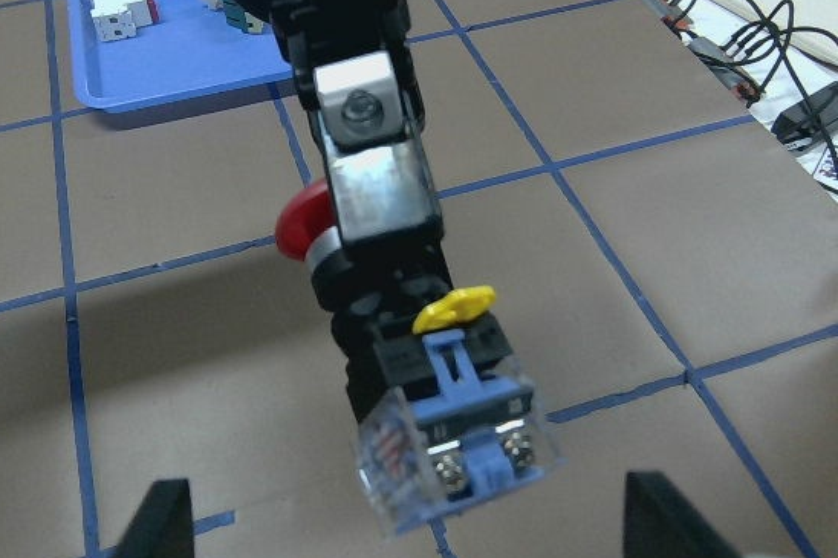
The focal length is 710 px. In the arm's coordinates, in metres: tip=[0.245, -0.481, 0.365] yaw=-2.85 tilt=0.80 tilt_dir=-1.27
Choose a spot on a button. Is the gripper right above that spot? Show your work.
Button: at (456, 309)
Spot straight below the gripper: below the picture
Error right in the picture ≈ 0.025 m
Error up in the picture ≈ 0.092 m
Picture right, in the arm's axes = (cos(yaw), sin(yaw)) = (cos(-2.85), sin(-2.85)) = (-0.958, -0.287)
Picture up, in the arm's axes = (-sin(yaw), cos(yaw)) = (0.287, -0.958)
Move = error right · picture right + error up · picture up = 0.025 · (-0.958, -0.287) + 0.092 · (0.287, -0.958) = (0.002, -0.095) m
Target = tip + move = (0.245, -0.481) + (0.002, -0.095) = (0.247, -0.576) m
Length of the move = √(0.002² + (-0.095)²) = 0.095 m
Lined up (within 0.02 m)? 0.095 ≥ 0.02, so no
